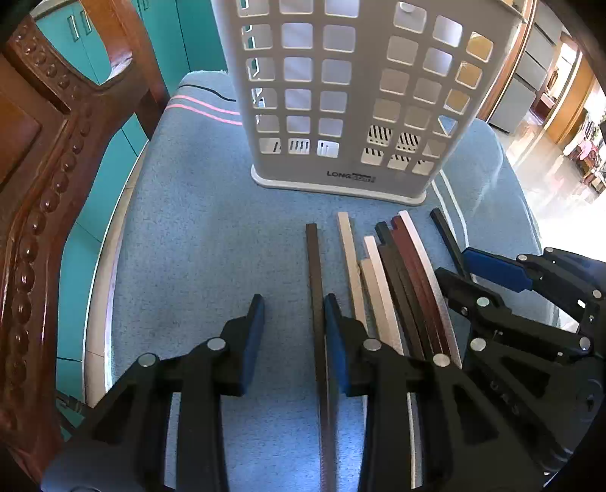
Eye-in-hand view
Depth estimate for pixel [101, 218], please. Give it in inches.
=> Pixel [101, 218] sits about 21.6 inches away.
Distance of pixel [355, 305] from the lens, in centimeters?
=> I'd estimate 11.7 centimeters.
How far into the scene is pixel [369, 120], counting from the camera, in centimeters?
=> Depth: 9.9 centimeters.
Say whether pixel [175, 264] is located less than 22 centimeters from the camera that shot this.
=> yep
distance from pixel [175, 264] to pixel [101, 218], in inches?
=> They're about 27.2 inches apart.
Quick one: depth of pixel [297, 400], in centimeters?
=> 9.5 centimeters, roughly.
